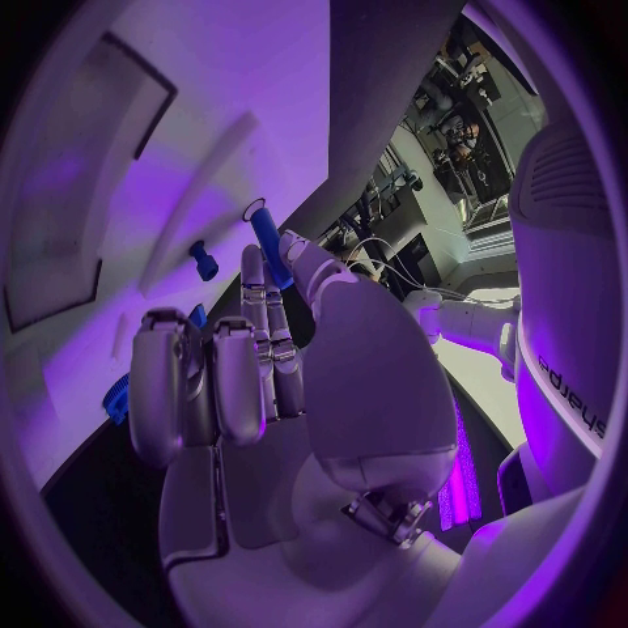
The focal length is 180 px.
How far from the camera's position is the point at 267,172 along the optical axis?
0.10 m

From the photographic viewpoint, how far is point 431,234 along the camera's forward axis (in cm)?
223.0

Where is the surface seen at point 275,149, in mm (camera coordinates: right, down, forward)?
(-21, -81, 89)

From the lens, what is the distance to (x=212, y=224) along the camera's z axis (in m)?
0.10

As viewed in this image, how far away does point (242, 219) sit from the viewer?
4.78 inches

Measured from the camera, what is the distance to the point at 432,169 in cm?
198.0

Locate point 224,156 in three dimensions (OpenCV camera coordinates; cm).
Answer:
(-4.0, -5.9, 6.4)

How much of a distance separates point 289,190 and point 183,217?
0.11 metres

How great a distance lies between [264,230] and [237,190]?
34 mm

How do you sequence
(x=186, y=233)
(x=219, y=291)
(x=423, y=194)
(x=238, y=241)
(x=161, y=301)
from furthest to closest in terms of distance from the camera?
(x=423, y=194) → (x=219, y=291) → (x=238, y=241) → (x=161, y=301) → (x=186, y=233)

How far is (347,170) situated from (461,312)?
36.6 cm

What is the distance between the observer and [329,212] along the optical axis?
0.40 meters

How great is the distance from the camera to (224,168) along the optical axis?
0.224 feet

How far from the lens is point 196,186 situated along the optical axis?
6.6cm

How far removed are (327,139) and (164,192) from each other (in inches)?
5.14

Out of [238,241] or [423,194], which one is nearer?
[238,241]

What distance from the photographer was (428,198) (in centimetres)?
208.7

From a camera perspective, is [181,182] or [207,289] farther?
[207,289]

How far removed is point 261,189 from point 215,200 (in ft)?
0.13

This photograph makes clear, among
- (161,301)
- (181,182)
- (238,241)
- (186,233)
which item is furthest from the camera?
(238,241)

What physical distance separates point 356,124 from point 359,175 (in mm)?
192

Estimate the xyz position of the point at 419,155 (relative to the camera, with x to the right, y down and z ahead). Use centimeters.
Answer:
(166.7, -193.2, 194.7)

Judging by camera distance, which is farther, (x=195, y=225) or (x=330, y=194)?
(x=330, y=194)
